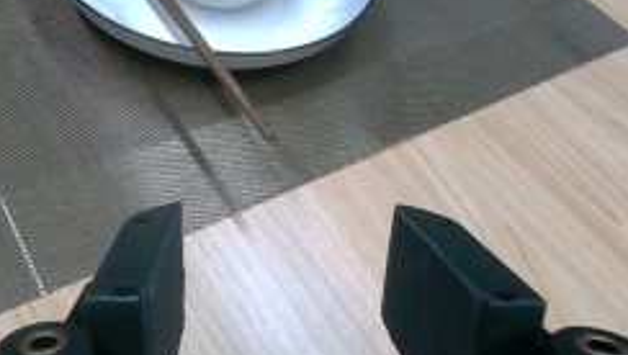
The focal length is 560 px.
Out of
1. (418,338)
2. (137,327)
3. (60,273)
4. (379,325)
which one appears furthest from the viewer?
(379,325)

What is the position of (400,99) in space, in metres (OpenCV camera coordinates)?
(0.045, -0.042, 0.317)

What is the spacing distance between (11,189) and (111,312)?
185mm

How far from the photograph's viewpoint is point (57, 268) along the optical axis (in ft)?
0.680

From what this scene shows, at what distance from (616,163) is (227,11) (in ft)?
0.739

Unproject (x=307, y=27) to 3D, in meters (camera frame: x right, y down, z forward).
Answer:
(-0.005, -0.083, 0.323)

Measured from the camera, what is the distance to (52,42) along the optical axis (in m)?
0.280

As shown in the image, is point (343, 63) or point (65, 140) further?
point (343, 63)

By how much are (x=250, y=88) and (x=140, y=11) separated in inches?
2.94

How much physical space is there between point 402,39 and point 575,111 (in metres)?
0.105

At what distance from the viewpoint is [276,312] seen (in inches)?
8.71

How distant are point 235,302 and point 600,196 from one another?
0.658 feet

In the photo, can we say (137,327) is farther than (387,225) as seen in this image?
No

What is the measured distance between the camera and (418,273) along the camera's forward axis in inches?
3.72

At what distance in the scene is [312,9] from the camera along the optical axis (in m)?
0.332

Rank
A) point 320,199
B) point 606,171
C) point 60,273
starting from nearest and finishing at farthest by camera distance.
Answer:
point 60,273, point 320,199, point 606,171

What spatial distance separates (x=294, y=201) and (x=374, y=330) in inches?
2.65

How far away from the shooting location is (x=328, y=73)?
0.316 m

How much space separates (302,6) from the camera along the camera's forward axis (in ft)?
1.089

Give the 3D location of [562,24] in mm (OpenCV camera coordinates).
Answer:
(158, -98, 399)

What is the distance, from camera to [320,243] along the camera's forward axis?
0.247m

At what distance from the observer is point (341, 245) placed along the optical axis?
9.80 inches

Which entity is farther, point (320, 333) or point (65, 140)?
point (65, 140)
